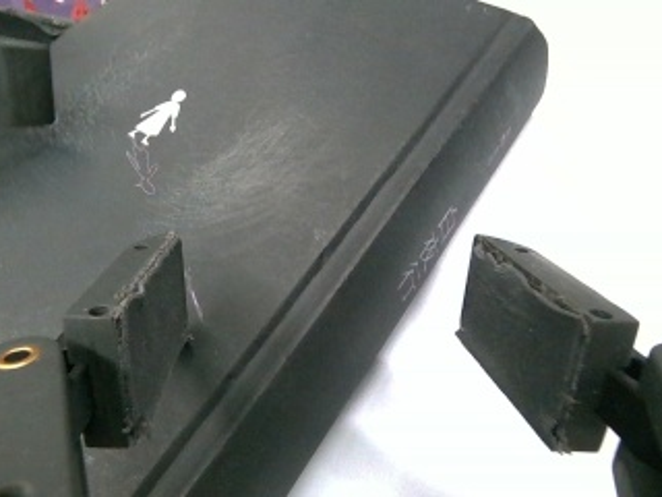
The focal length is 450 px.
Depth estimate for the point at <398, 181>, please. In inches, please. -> Approx. 5.1 in
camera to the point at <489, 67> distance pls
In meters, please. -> Approx. 0.160 m
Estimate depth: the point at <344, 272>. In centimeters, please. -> Approx. 11.0 cm
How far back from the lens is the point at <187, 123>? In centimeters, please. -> Approx. 15.9 cm
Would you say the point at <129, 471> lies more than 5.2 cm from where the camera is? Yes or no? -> Yes
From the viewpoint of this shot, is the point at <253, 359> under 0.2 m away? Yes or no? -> Yes
